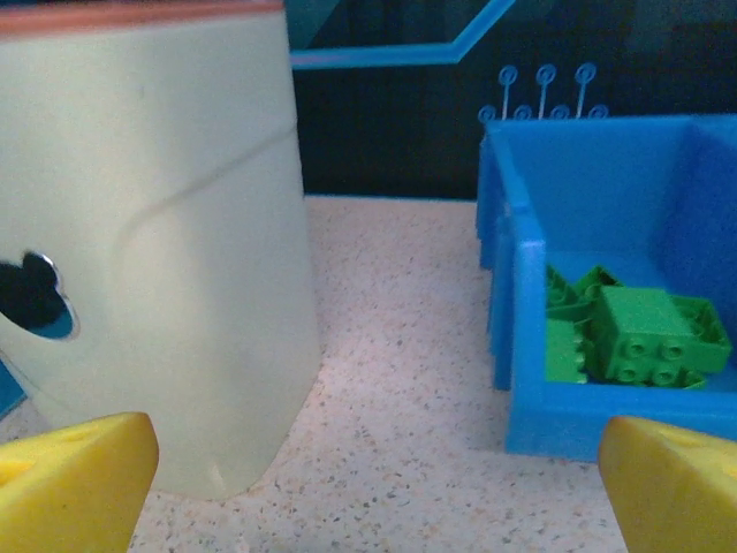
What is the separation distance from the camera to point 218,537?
0.198m

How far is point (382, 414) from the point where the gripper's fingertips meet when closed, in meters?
0.165

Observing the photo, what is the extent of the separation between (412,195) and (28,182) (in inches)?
17.76

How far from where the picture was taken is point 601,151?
33.1 cm

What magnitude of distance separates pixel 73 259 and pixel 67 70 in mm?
60

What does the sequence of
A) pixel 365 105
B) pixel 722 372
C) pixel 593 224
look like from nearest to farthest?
1. pixel 722 372
2. pixel 593 224
3. pixel 365 105

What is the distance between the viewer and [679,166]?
0.321 metres

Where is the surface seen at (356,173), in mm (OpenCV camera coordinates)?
(-15, -126, 552)

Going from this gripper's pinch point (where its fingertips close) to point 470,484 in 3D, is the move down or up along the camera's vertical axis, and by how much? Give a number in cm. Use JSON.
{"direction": "down", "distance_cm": 6.5}

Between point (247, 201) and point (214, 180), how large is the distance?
0.071 ft

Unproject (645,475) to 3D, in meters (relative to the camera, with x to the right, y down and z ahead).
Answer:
(0.048, 0.035, 0.078)

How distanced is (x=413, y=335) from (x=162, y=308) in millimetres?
186

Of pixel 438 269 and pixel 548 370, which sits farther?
pixel 438 269

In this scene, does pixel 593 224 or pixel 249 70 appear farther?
pixel 593 224

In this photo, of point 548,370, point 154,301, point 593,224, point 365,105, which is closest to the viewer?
point 154,301

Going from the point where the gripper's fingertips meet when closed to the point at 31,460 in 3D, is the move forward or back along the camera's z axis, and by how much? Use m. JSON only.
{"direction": "back", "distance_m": 0.023}

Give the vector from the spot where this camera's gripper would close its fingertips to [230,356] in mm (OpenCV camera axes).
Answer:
(-59, 0, 95)

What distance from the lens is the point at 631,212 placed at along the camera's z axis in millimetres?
348

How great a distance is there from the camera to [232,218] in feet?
0.565

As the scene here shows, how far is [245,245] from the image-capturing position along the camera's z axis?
0.184m

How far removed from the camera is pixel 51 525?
66mm

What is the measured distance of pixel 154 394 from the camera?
179 mm

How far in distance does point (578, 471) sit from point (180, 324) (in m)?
0.193

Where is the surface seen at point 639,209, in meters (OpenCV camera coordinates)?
(0.211, -0.052, 0.345)

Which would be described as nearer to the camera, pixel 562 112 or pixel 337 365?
pixel 337 365

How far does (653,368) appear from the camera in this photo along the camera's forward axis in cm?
21.5

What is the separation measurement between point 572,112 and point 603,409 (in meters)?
0.377
